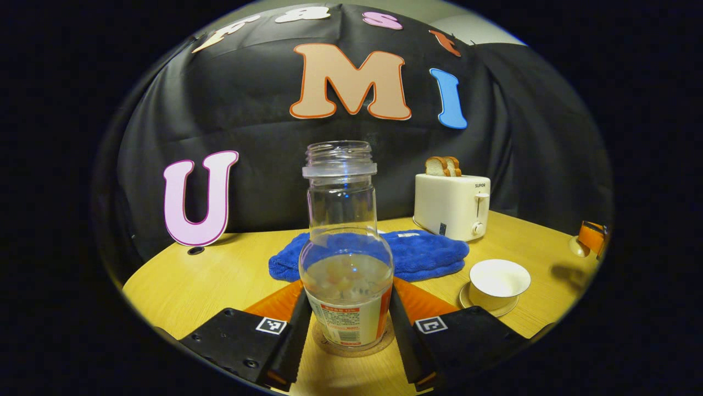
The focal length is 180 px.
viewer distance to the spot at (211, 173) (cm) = 35.7
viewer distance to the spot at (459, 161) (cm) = 49.4
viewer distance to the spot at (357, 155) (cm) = 8.3
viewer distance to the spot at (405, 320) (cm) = 7.2
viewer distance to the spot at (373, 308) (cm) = 9.0
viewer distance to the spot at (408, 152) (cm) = 46.8
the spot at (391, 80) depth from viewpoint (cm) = 38.9
